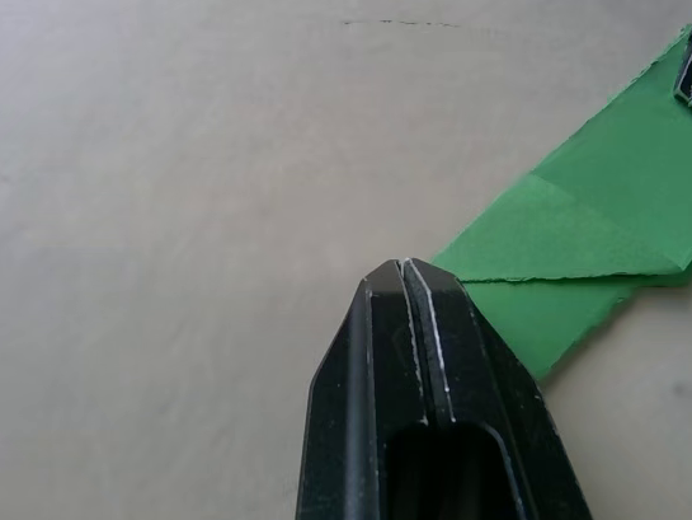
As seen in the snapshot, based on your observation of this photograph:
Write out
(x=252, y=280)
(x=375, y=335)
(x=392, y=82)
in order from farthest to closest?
(x=392, y=82) → (x=252, y=280) → (x=375, y=335)

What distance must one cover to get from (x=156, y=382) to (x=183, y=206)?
0.117ft

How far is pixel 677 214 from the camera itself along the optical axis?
4.33 inches

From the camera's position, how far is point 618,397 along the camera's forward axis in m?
0.094

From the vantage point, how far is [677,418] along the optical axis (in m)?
0.092

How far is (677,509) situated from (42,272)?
12.4cm

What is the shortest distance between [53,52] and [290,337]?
0.301ft

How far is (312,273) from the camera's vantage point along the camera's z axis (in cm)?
10.0

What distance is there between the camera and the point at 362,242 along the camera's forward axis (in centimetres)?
10.4

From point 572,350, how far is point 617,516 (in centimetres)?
2.9

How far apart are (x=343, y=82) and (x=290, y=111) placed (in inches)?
0.62

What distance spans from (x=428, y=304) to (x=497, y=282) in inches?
1.41

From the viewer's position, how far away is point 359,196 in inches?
4.26

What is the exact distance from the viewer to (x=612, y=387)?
0.095 metres

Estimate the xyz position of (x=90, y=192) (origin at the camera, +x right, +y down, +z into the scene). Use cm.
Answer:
(-5.3, -1.4, 10.5)

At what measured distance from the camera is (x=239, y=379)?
90 mm

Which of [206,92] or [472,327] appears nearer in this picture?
[472,327]

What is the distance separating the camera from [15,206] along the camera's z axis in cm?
10.3

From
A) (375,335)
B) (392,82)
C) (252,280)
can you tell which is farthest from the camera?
(392,82)

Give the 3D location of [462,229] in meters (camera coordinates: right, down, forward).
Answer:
(0.025, -0.007, 0.107)

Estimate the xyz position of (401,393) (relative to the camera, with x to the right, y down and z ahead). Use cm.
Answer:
(0.7, 1.6, 6.1)

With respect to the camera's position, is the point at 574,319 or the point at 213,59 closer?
the point at 574,319

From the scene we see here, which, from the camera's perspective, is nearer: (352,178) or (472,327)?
(472,327)
